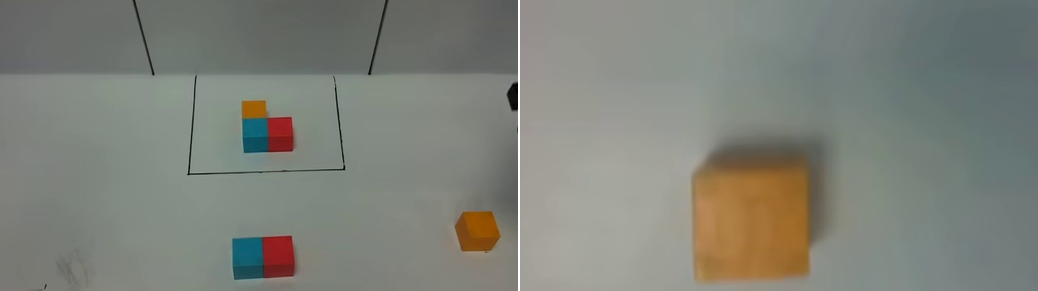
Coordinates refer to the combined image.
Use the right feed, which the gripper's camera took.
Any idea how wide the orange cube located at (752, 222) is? Looks like 3.6 centimeters.
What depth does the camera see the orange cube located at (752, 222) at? Around 23.0 centimeters.
